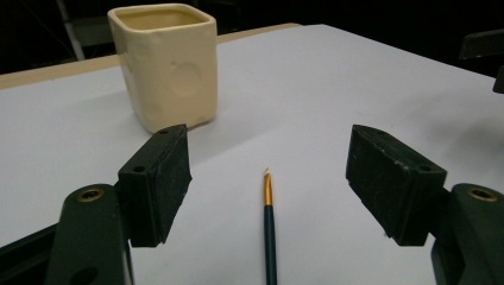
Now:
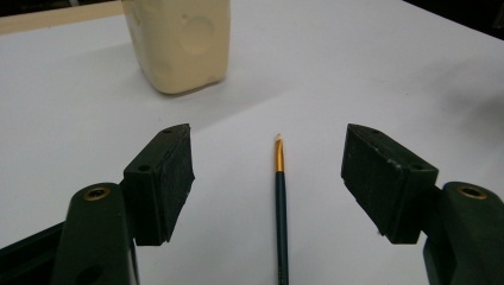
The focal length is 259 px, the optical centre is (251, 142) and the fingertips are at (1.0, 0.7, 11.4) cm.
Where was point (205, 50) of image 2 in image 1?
[194, 92]
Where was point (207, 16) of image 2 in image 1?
[194, 62]
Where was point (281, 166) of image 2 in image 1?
[270, 200]
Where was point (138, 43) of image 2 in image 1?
[132, 89]
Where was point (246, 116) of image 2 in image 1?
[235, 153]
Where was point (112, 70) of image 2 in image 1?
[107, 115]
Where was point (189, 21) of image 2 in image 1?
[178, 67]
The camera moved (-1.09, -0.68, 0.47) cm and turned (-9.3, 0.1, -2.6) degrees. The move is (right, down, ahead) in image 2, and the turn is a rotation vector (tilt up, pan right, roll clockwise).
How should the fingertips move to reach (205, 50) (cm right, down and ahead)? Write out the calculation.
Match in image 1: (194, 92)
Lens distortion: small, but the parallax is too slight for a reliable depth
Estimated depth ≈ 23.8 cm
Right of the camera = (x - centre x) × depth / focal length = (205 - 251) × 23.8 / 259 = -4.2 cm
Down from the camera = (y - centre y) × depth / focal length = (50 - 142) × 23.8 / 259 = -8.5 cm
Offset = (right, down, depth) - fingertips = (-4.2, -8.5, 23.8) - (1.0, 0.7, 11.4) = (-5.2, -9.2, 12.4) cm
If I closed now, would that point be between the fingertips? no
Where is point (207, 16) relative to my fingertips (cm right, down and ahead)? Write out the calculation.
Match in image 1: (194, 62)
Lens distortion: small
With the camera's turn undone = (194, 62) rotated by (9.3, -0.1, 2.6) degrees = (195, 10)
Disparity in x = 195 - 207 = -12 px
Pixels from centre = 195 - 251 = -56 px
Depth = (focal length × move right - pixels from centre × move ahead) / disparity = (259 × (-1.09) - (-56) × 0.47) / (-12) = (-282.31 - (-26.32)) / (-12) = -255.99 / (-12) = 21.3 cm
Right of the camera ≈ -3.7 cm
Down from the camera ≈ -10.5 cm
Offset = (right, down, depth) - fingertips = (-3.7, -10.5, 21.3) - (1.0, 0.7, 11.4) = (-4.7, -11.2, 9.9) cm
If I closed now, would that point be between the fingertips? no
